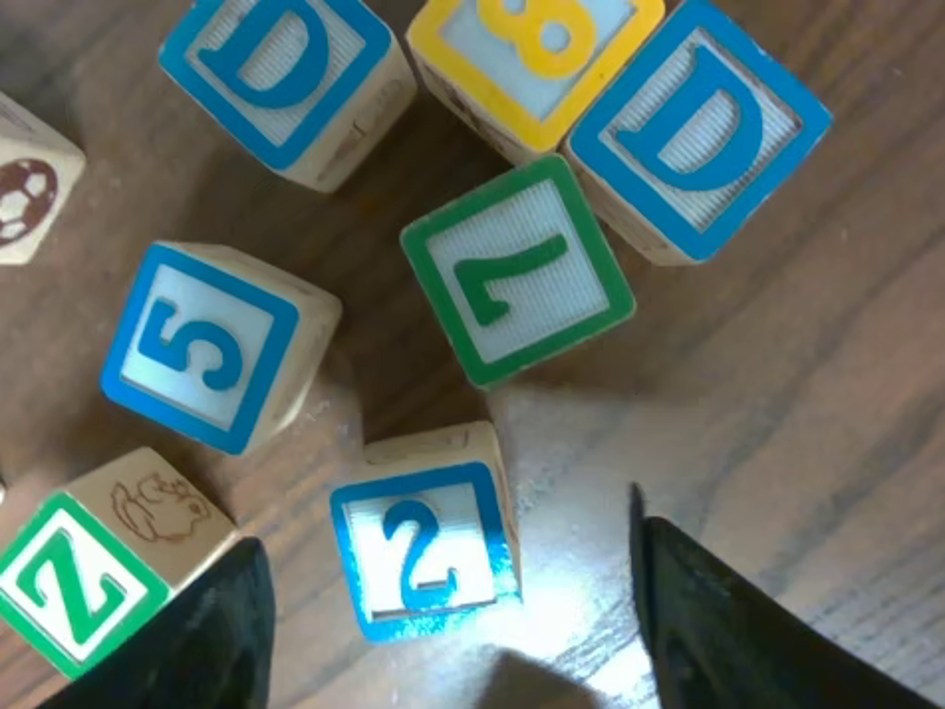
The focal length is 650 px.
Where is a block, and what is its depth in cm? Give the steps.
Position in the image: (703, 128)
Endpoints: (620, 77), (760, 204)
Span in pixels = sqrt((760 - 620)**2 + (204 - 77)**2) = 189 px
True span ~ 3.0 cm
Distance = focal length * true span / span in pixels = 650 * 3.0 / 189 = 10.3 cm
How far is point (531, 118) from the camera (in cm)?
10.4
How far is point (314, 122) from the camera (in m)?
0.11
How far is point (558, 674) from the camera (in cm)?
14.6
